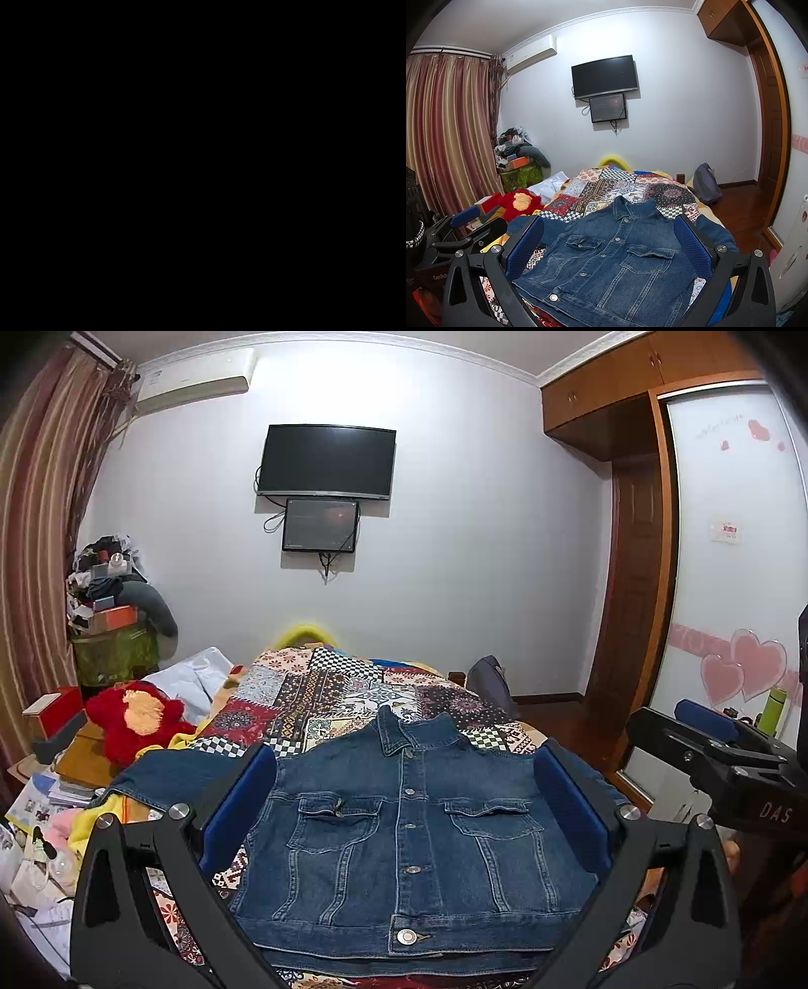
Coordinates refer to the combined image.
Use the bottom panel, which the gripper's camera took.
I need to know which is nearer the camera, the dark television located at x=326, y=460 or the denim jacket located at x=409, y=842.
denim jacket
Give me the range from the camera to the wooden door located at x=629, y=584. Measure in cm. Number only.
179
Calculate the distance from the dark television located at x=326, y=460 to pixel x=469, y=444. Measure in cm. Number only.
89
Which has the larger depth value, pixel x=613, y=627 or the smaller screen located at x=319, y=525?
pixel x=613, y=627
